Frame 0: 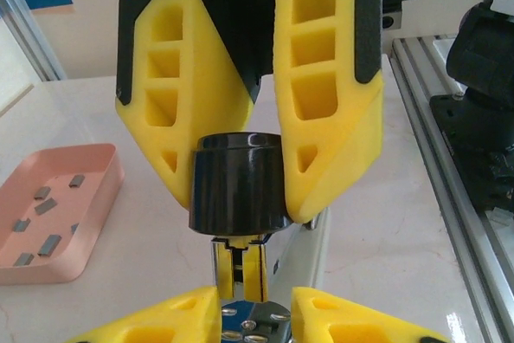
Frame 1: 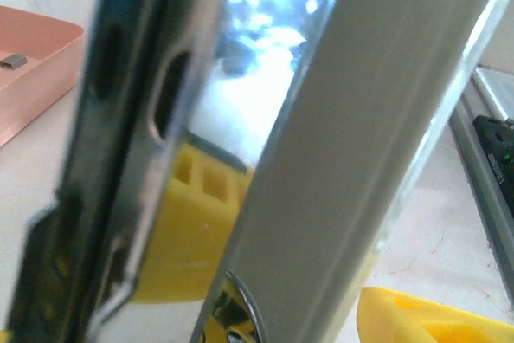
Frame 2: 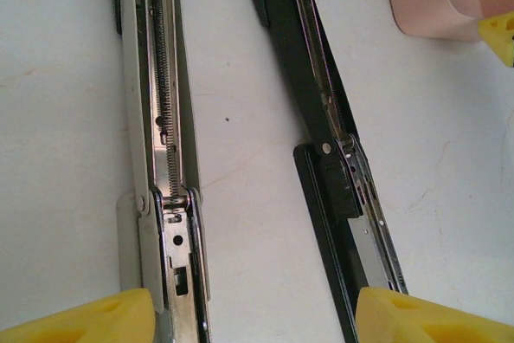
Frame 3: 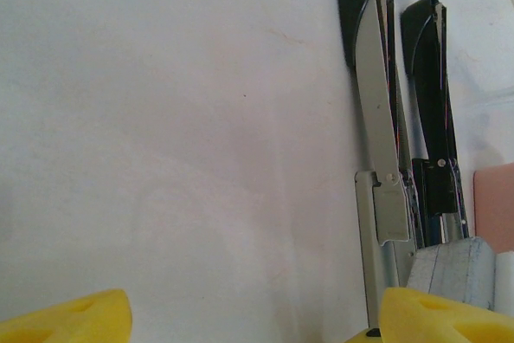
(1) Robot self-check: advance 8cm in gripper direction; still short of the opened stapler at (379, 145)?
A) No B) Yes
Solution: B
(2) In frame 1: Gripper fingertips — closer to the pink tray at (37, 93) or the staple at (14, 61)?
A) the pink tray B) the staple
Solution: A
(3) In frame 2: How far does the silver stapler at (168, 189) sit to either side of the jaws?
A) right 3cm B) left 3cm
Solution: B
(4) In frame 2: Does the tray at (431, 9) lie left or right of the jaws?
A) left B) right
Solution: B
